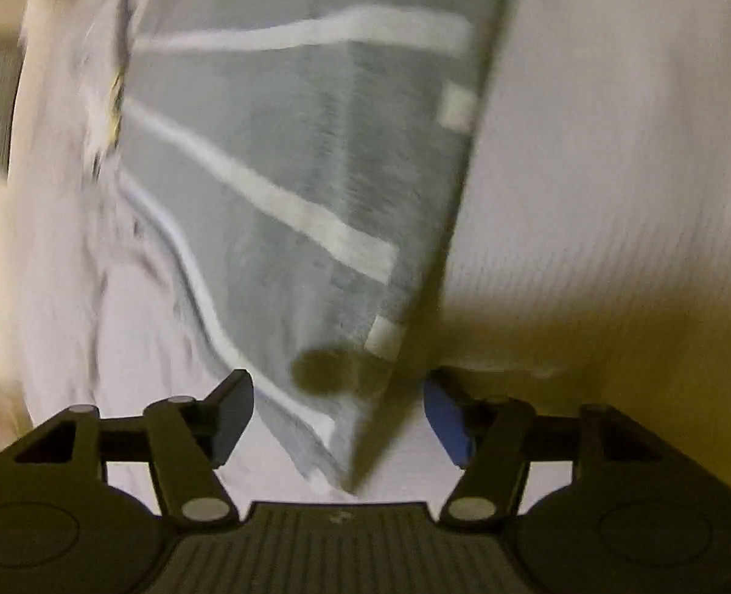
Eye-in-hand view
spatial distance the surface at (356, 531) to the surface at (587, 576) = 0.033 metres.
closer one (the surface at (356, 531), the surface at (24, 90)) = The surface at (356, 531).
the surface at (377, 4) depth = 0.120 metres.
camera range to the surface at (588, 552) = 0.050 metres.
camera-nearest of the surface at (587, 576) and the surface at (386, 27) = The surface at (587, 576).
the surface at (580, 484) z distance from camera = 0.064 metres.
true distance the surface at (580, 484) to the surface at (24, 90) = 1.504 metres.
